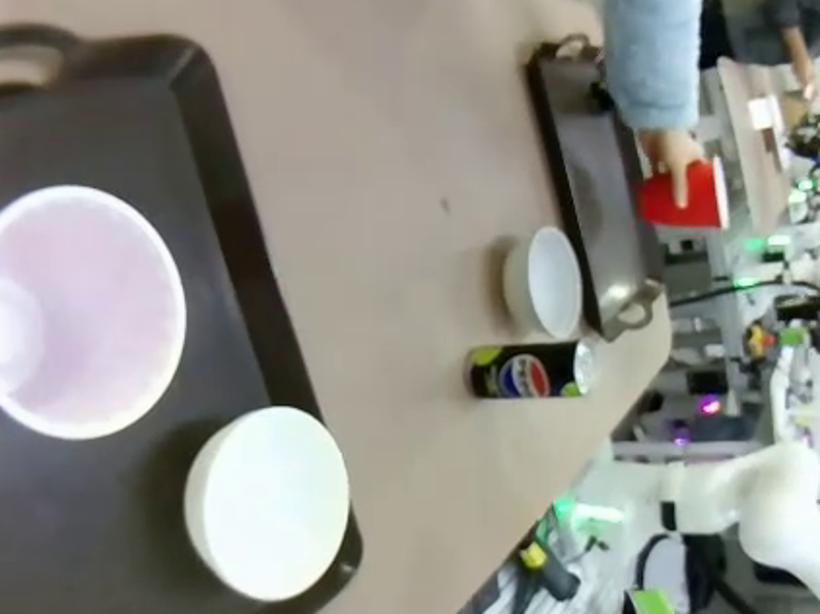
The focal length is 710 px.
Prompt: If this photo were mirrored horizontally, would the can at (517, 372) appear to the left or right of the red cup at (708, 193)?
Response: right

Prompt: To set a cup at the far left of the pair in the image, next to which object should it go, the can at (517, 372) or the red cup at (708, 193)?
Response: the can

